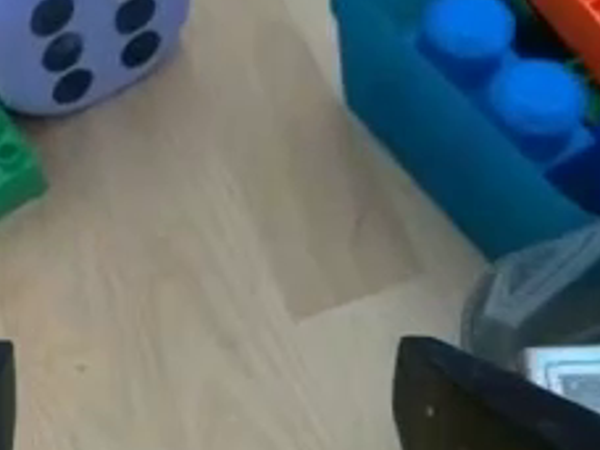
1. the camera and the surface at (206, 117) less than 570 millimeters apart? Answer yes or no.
yes
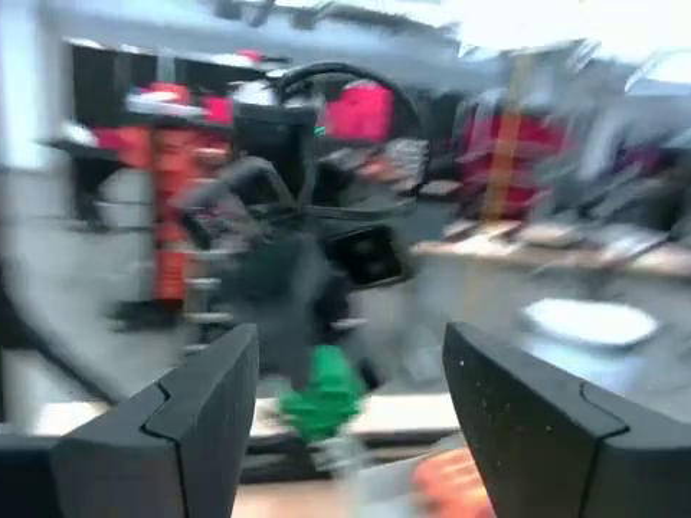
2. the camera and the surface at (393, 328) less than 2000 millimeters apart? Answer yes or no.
no
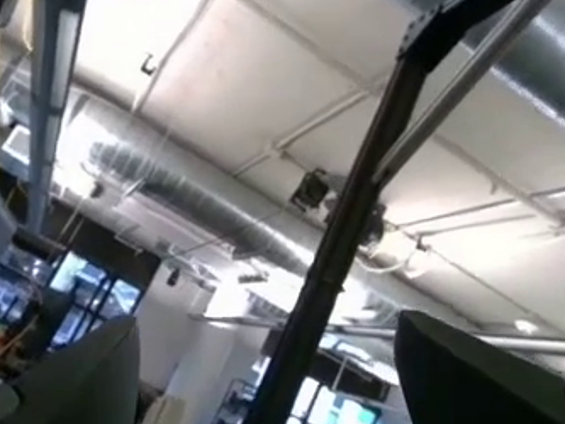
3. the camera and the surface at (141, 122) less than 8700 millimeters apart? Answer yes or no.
yes
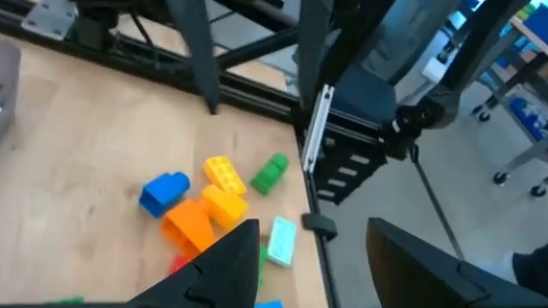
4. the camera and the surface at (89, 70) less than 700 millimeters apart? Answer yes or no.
yes
